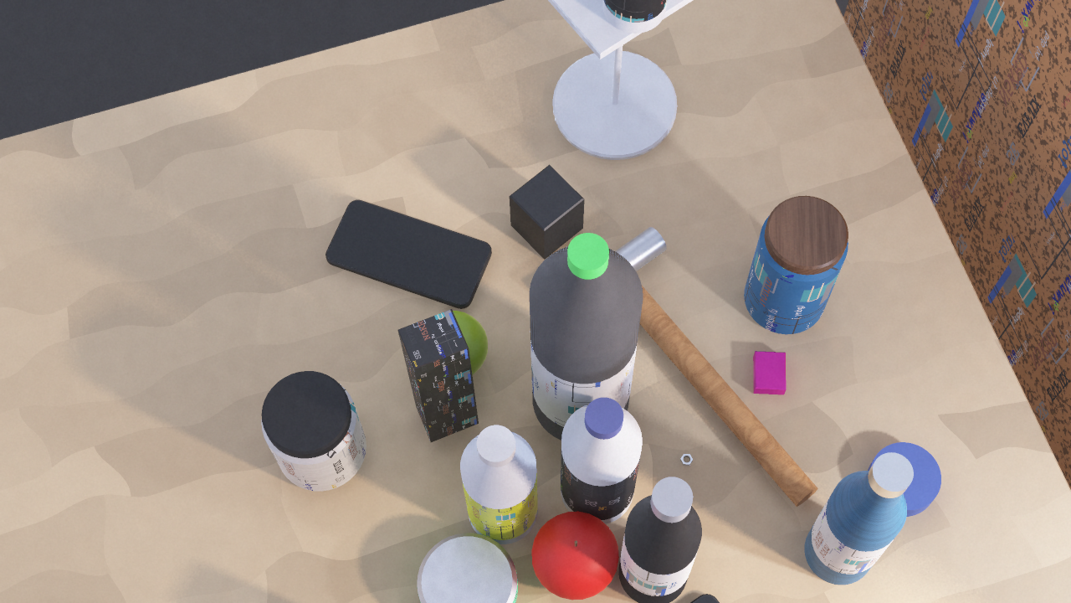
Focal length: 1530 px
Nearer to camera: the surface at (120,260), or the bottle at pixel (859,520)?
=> The bottle at pixel (859,520)
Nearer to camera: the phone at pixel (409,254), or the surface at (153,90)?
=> The phone at pixel (409,254)
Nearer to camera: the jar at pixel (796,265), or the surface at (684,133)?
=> The jar at pixel (796,265)
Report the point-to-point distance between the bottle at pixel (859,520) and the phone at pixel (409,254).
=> 0.50 m
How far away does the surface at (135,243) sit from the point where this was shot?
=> 1.46 m
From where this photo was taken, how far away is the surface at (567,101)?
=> 1.51 m
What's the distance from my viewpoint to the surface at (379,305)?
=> 1.43 m
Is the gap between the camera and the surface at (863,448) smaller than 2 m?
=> Yes
